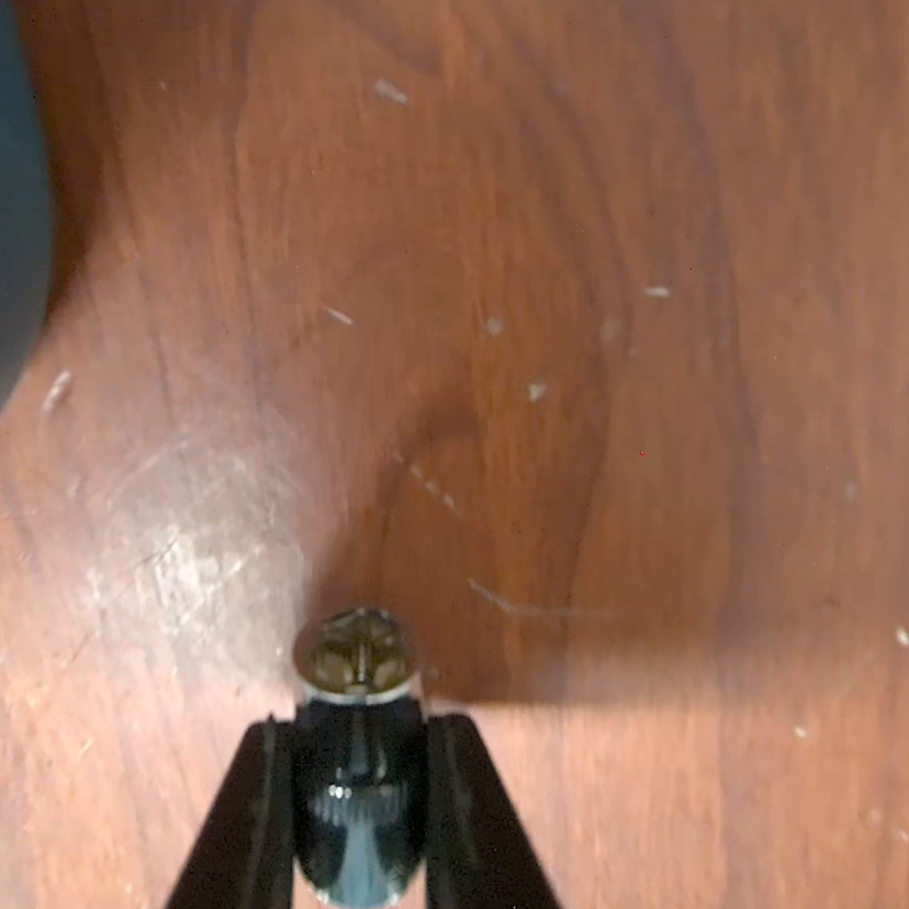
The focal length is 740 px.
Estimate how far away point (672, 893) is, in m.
0.11
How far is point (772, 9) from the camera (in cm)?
7.5
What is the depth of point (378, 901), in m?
0.09
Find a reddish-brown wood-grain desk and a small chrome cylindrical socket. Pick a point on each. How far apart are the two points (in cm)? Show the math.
Reddish-brown wood-grain desk: pixel (828, 154), depth ≈ 7.9 cm
Small chrome cylindrical socket: pixel (358, 666), depth ≈ 9.1 cm
Difference across the image ≈ 7.5 cm
Depth difference = 9.1 − 7.9 = 1.2 cm
Total distance = √(difference across the image² + depth difference²) = √(7.5² + 1.2²) = 7.6 cm
